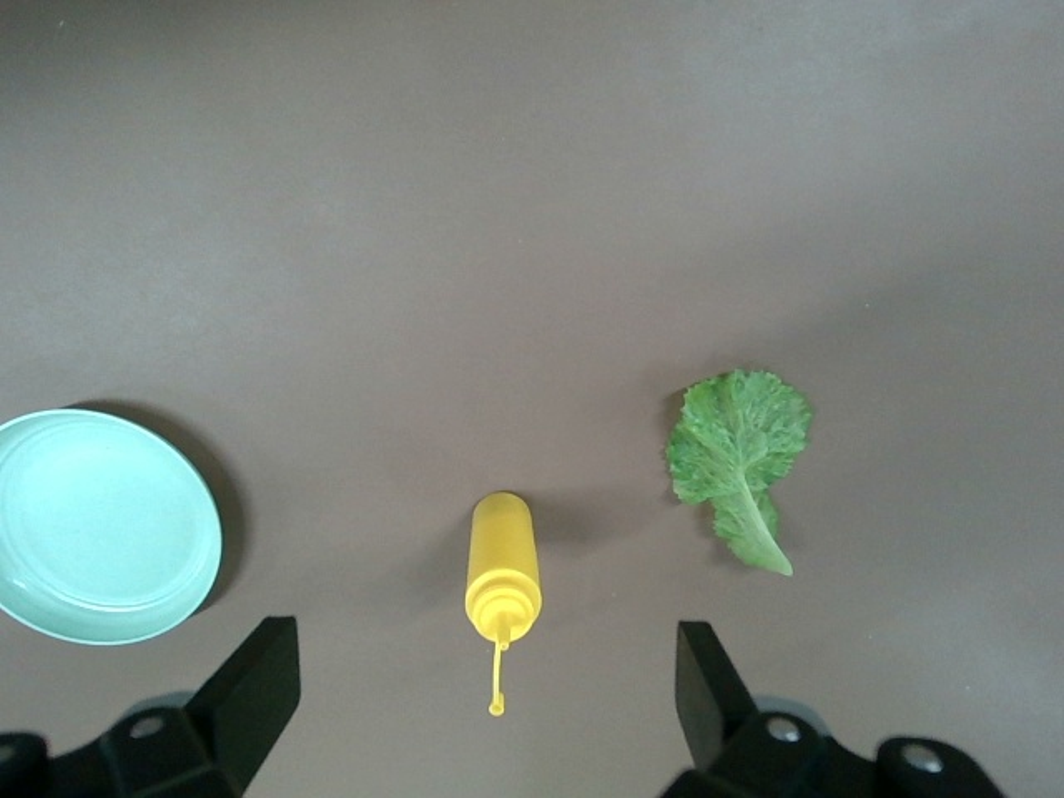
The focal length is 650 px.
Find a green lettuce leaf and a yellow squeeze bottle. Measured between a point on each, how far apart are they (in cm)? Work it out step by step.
Green lettuce leaf: at (737, 439), depth ≈ 50.3 cm
Yellow squeeze bottle: at (504, 599), depth ≈ 38.6 cm
Difference across the image ≈ 19.8 cm
Depth difference = 50.3 - 38.6 = 11.7 cm
Distance = √(difference across the image² + depth difference²) = √(19.8² + 11.7²) = 23.0 cm
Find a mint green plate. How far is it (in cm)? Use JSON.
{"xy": [108, 516], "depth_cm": 51.1}
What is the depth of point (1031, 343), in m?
0.52
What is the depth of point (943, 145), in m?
0.47
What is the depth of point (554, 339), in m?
0.50
